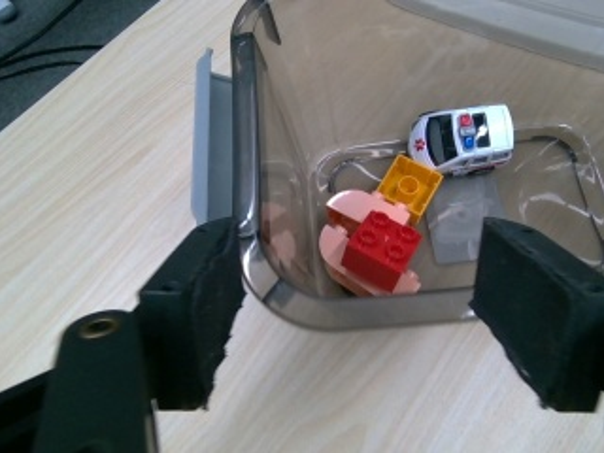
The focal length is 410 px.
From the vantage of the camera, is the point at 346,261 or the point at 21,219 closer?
the point at 346,261

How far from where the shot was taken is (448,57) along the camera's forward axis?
319 millimetres

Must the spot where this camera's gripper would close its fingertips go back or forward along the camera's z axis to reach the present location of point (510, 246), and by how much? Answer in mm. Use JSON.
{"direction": "back", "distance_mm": 28}

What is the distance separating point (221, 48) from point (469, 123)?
22.3cm

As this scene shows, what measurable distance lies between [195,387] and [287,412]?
186 millimetres

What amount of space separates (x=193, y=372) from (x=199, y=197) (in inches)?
3.56

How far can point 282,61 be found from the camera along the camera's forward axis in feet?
0.695

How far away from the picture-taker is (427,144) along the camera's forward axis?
25.7cm

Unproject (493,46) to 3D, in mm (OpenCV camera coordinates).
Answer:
(153, -144, 317)

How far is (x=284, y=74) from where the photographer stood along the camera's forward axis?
8.55 inches

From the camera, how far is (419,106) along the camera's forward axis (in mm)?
305

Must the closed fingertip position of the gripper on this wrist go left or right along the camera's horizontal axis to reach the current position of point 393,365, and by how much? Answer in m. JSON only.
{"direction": "right", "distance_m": 0.039}

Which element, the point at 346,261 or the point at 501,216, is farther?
the point at 501,216

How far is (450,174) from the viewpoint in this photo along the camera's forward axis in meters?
0.268

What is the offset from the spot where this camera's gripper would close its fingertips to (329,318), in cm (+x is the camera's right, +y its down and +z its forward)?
(-0.7, 2.2, 1.9)

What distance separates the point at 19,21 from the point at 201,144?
158.6 centimetres

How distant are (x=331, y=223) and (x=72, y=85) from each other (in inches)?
10.50

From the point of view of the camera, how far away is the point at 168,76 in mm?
349

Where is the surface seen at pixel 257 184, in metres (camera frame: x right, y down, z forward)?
(-0.017, -0.016, 0.157)

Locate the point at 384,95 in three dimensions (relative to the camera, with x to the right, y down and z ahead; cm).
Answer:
(6.4, -10.1, 31.3)

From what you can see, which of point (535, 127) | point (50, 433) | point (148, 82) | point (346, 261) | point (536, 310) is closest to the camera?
point (50, 433)

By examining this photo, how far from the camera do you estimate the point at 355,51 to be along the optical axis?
0.332 meters

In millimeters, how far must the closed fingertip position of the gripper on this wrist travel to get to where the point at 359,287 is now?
121

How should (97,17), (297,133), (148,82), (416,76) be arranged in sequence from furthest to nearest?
(97,17)
(148,82)
(416,76)
(297,133)

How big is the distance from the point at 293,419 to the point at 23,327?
19.3 centimetres

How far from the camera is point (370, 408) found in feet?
0.778

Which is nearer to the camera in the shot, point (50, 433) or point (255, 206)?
point (50, 433)
